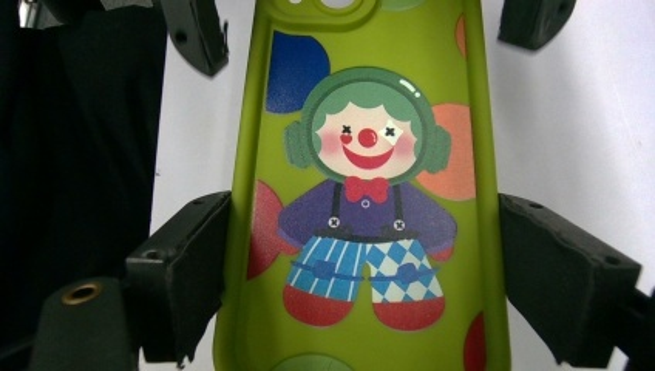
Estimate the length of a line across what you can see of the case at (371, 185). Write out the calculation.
Real size ~ 7.0 cm
Edge pixels: (234, 185), (495, 185)
Size in pixels = 495 - 234 = 261 px
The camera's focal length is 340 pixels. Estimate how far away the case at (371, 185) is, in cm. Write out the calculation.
Depth = focal length * real size / size in pixels = 340 * 7.0 / 261 = 9.1 cm
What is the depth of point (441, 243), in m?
0.089
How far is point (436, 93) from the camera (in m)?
0.099
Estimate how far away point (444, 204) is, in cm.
9.1
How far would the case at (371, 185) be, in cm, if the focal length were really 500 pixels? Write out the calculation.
Depth = focal length * real size / size in pixels = 500 * 7.0 / 261 = 13.4 cm
